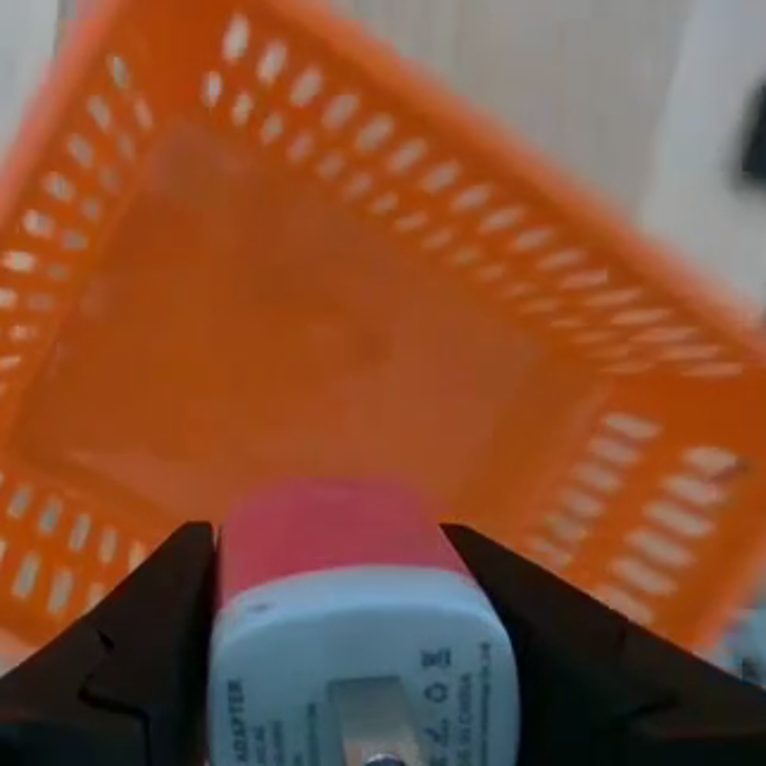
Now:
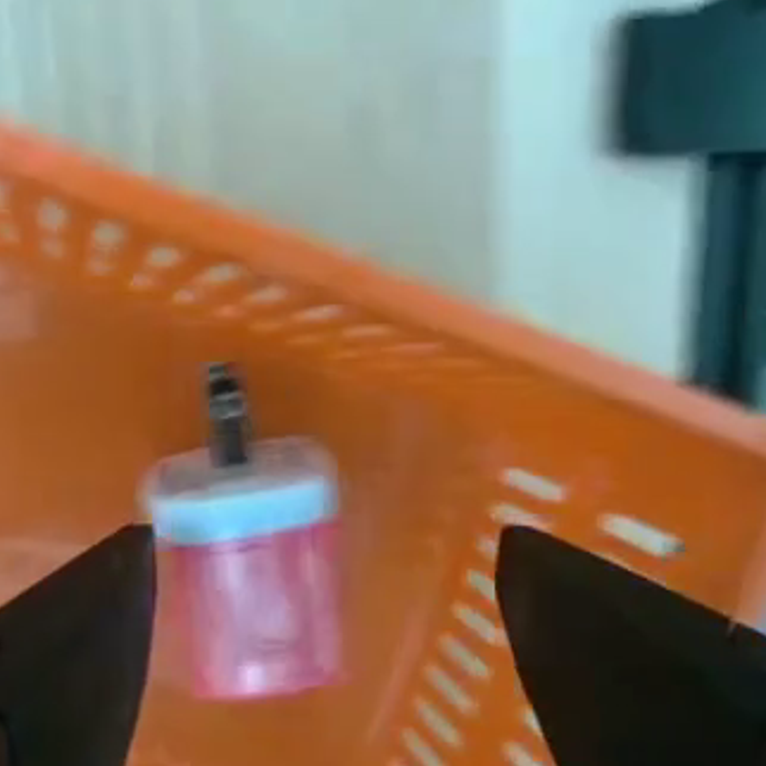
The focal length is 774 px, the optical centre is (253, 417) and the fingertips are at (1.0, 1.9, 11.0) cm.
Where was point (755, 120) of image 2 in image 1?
out of view
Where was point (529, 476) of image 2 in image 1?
[628, 418]
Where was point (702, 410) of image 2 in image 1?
out of view
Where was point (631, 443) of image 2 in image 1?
[715, 384]
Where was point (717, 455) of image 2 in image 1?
out of view
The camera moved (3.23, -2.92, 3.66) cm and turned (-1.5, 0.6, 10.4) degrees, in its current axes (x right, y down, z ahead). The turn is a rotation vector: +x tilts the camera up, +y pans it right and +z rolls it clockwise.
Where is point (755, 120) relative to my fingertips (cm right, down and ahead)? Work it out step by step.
Match in image 1: out of view, so can't triangulate
Depth: about 13.7 cm
Right of the camera = (x - centre x) * depth / focal length = (755 - 253) * 13.7 / 774 = 8.9 cm
Down from the camera = (y - centre y) * depth / focal length = (120 - 417) * 13.7 / 774 = -5.3 cm
From the fingertips = (right, down, depth) - fingertips = (8.9, -5.3, 13.7) - (1.0, 1.9, 11.0) = (7.9, -7.2, 2.7) cm
Is that point where the fingertips would close? no
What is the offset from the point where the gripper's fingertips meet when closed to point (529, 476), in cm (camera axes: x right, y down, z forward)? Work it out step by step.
Match in image 1: (628, 418)
Lens distortion: small
With the camera's turn undone = (628, 418) rotated by (1.5, -0.6, -10.4) degrees = (611, 331)
Parallax in y = 331 - 476 = -145 px
Pixels from centre = 331 - 417 = -86 px
Depth = (focal length * move down - pixels from centre * move ahead) / parallax = (774 * (-2.92) - (-86) * 3.66) / (-145) = (-2260.08 - (-314.76)) / (-145) = -1945.32 / (-145) = 13.4 cm
Right of the camera = (x - centre x) * depth / focal length = (529 - 253) * 13.4 / 774 = 4.8 cm
Down from the camera = (y - centre y) * depth / focal length = (476 - 417) * 13.4 / 774 = 1.0 cm
From the fingertips = (right, down, depth) - fingertips = (4.8, 1.0, 13.4) - (1.0, 1.9, 11.0) = (3.8, -0.9, 2.4) cm
Is that point where the fingertips would close? no
